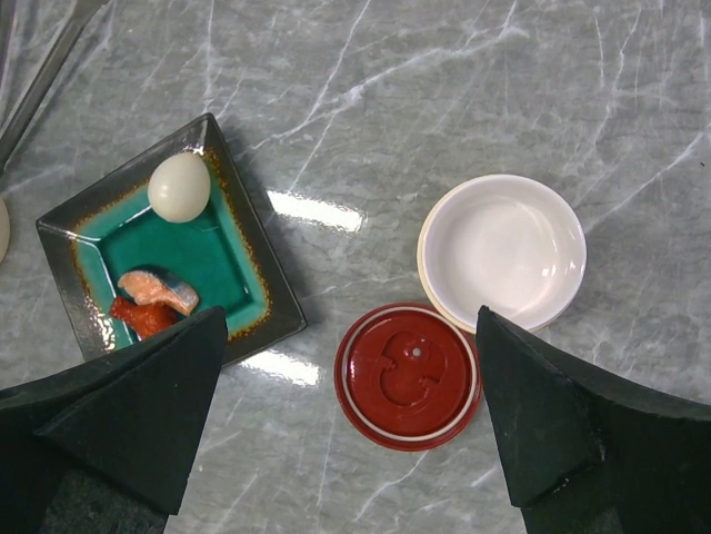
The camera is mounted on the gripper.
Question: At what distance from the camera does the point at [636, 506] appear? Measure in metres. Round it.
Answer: I'd say 0.06 m.

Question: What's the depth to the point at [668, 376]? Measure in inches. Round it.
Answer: The depth is 13 in.

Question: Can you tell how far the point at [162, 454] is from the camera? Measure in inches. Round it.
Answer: Roughly 4 in from the viewpoint.

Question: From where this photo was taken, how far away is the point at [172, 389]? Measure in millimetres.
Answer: It's 110 mm away.

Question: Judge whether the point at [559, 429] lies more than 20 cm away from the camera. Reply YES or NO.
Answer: NO

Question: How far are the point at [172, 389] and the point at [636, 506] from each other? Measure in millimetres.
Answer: Best guess: 100 mm.

